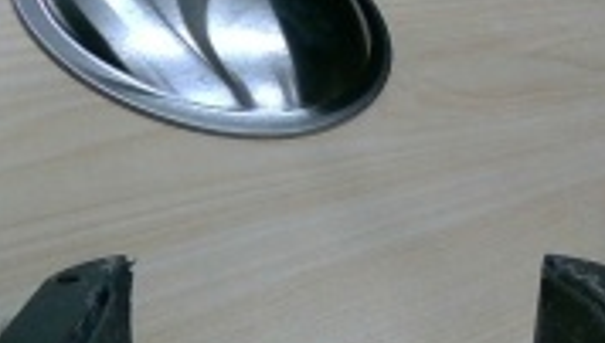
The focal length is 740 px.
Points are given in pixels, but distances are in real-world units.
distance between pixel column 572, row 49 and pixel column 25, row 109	26 cm
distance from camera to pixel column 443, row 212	25 cm
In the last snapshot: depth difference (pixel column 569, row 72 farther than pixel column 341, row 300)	14 cm
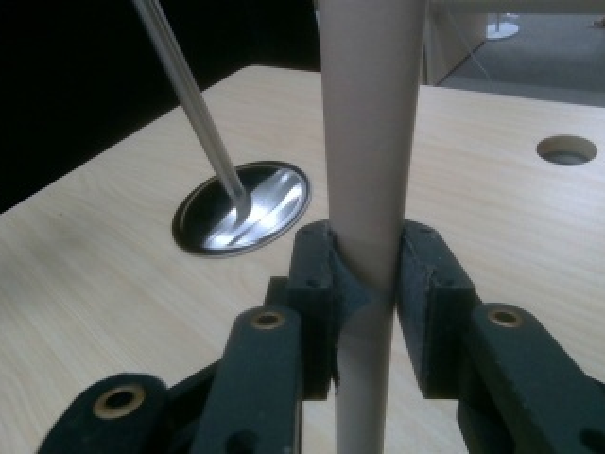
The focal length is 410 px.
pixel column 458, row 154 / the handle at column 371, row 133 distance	36 cm
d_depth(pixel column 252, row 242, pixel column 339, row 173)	29 cm
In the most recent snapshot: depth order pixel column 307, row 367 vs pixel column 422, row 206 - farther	pixel column 422, row 206
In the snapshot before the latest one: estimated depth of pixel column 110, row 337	9 cm
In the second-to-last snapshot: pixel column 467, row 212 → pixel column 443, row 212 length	1 cm
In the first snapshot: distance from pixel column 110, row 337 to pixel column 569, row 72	30 cm
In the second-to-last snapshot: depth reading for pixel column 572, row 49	36 cm
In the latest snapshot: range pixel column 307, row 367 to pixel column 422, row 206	30 cm
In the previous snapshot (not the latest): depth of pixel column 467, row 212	25 cm
